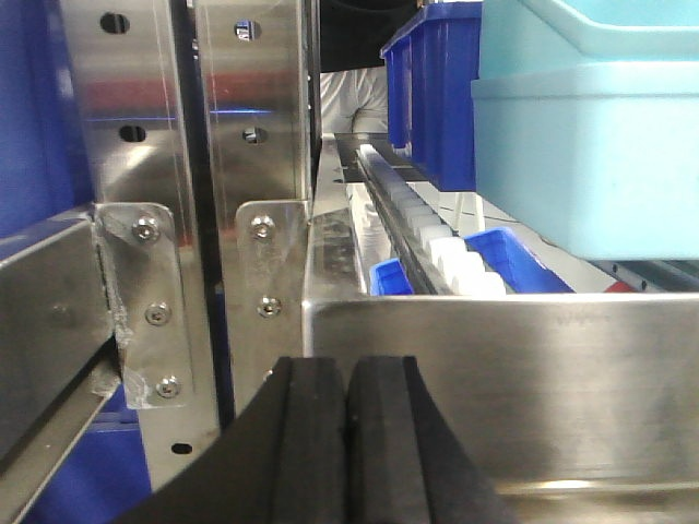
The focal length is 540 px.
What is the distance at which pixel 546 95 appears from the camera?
0.996ft

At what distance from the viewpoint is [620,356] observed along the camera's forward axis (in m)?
0.191

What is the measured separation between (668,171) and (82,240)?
293mm

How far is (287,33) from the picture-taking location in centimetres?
26.1

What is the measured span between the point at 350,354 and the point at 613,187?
0.162m

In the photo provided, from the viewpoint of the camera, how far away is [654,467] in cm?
20.1

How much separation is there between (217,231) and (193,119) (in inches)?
2.40

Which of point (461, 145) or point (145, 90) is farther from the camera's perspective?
point (461, 145)

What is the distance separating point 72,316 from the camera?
280mm

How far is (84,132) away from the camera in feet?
0.896

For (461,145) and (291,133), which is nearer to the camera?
(291,133)

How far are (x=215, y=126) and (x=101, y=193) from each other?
0.239 ft

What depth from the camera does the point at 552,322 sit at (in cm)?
19.0

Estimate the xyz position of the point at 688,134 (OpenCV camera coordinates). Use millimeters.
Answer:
(165, -48, 255)

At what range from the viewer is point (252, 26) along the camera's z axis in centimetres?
25.9

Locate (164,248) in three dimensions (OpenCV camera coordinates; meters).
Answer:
(-0.090, 0.005, 0.286)

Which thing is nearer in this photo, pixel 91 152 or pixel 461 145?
pixel 91 152
